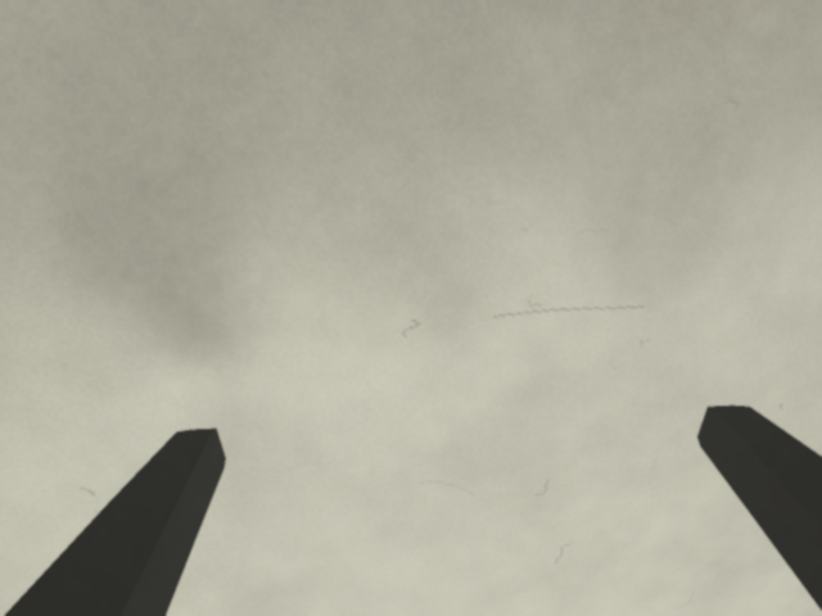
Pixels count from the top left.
The spot at pixel x=785, y=289 is the target. How far do I shift sideways and vertically to align? Answer in a sentence.
=> Lining up the fingers on the spot at pixel x=785, y=289 means moving them 94 millimetres right and 10 millimetres up.
I need the approach-axis distance from the fingertips to the spot at pixel x=785, y=289. Answer in a sentence.
=> Only counting the approach direction, the spot at pixel x=785, y=289 is forward of the fingertip plane by 42 millimetres.
How far off is the spot at pixel x=352, y=59 from the hand's fingertips? Answer in a sentence.
=> Right now, the spot at pixel x=352, y=59 is 76 millimetres from the gripper tips.
gripper to the spot at pixel x=35, y=411: go left or go right? Answer in a sentence.
=> To center on the spot at pixel x=35, y=411, the arm must translate left.
Range to the spot at pixel x=35, y=411? Answer in a sentence.
=> Measured from the camera, the spot at pixel x=35, y=411 is 109 millimetres away.
